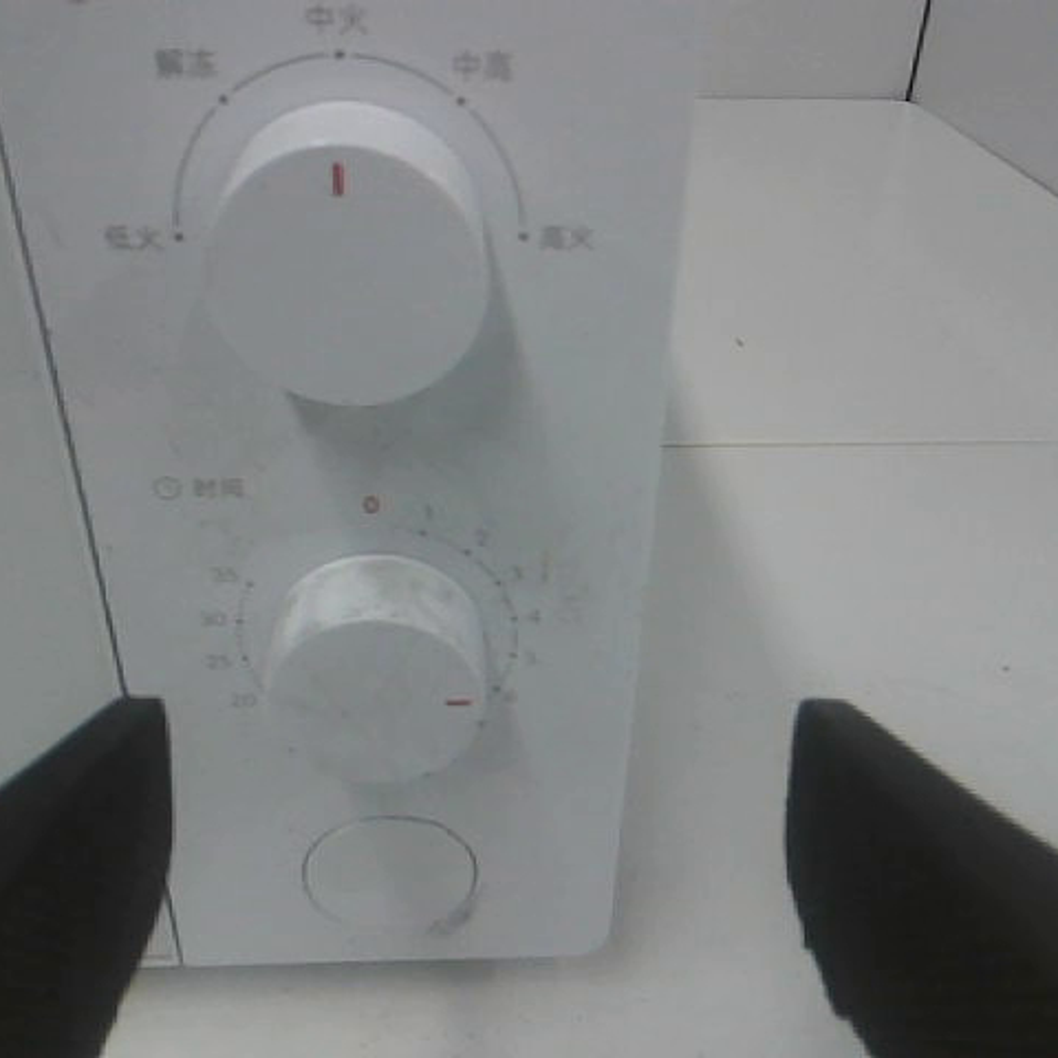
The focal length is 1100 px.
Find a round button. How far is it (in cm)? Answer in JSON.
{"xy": [384, 876], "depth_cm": 22.8}
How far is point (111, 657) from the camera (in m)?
0.20
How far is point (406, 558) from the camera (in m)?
0.19
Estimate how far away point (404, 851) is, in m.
0.22
